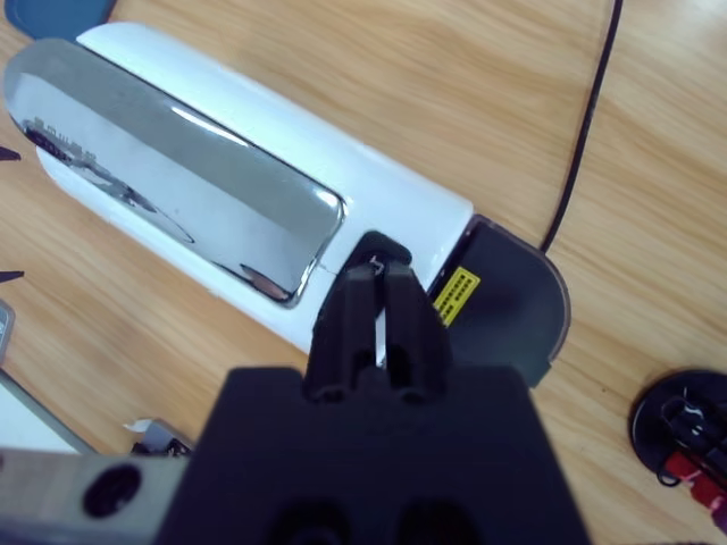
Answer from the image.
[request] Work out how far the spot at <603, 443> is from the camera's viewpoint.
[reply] 32.5 cm.
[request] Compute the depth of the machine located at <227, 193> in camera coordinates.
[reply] 13.2 cm.
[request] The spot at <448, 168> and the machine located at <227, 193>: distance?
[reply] 24.2 cm.
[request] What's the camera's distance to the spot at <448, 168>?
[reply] 32.2 cm.
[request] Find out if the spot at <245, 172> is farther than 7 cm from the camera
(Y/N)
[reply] Y.
